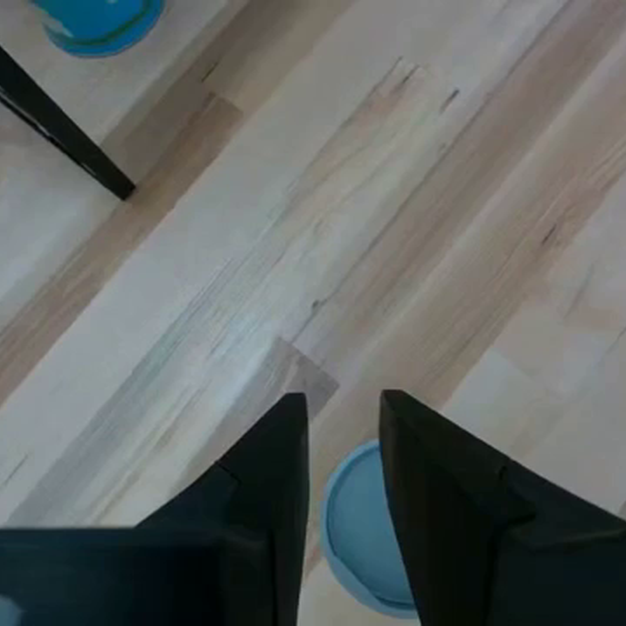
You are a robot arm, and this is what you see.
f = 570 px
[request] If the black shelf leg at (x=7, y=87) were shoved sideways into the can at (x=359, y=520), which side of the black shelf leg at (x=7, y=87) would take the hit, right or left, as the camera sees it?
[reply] right
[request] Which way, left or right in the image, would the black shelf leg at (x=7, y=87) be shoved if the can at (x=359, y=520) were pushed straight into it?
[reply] left
